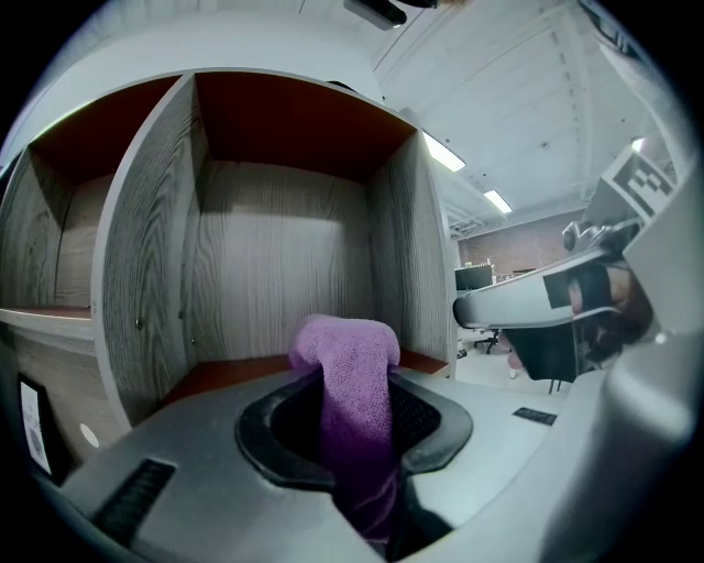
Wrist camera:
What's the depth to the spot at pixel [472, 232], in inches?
That's 164 inches.

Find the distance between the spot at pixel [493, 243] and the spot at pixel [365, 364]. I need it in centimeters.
About 557 centimeters, straight-line.

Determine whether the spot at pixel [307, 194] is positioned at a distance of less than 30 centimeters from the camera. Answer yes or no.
yes

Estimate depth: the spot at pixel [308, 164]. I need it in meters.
Depth: 0.21 meters.

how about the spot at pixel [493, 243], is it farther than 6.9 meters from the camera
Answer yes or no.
no

